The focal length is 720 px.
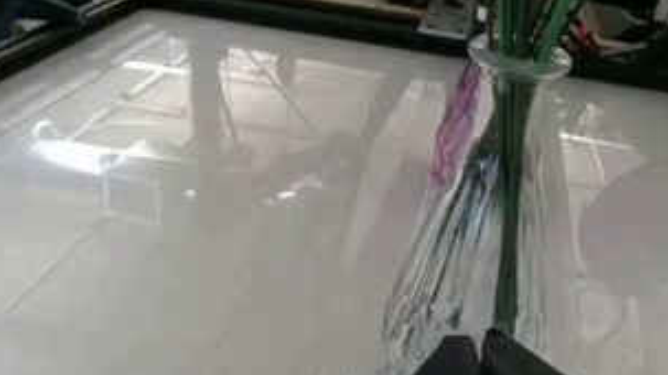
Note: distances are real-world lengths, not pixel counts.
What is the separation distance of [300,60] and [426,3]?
319 mm

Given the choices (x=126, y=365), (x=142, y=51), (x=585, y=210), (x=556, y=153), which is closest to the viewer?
(x=126, y=365)

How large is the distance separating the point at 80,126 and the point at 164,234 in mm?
158

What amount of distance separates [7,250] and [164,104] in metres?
0.212

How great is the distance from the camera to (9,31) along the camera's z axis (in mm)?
676

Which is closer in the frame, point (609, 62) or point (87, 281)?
point (87, 281)

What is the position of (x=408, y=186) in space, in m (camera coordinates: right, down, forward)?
(0.052, 0.000, 0.485)

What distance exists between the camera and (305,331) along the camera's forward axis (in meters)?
0.345

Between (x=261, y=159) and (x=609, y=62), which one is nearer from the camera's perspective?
(x=261, y=159)

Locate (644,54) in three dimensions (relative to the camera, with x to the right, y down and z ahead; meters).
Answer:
(0.331, -0.142, 0.738)

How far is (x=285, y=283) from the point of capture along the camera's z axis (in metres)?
0.380

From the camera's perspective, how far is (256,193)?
0.463 m

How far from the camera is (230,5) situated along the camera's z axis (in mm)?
791

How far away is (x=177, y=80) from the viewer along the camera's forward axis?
621 millimetres

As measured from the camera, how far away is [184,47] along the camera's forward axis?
69.7 cm

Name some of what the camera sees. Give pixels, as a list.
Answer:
- clear vase (477, 212)

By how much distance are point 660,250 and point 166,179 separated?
1.046 feet

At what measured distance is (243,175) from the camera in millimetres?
482
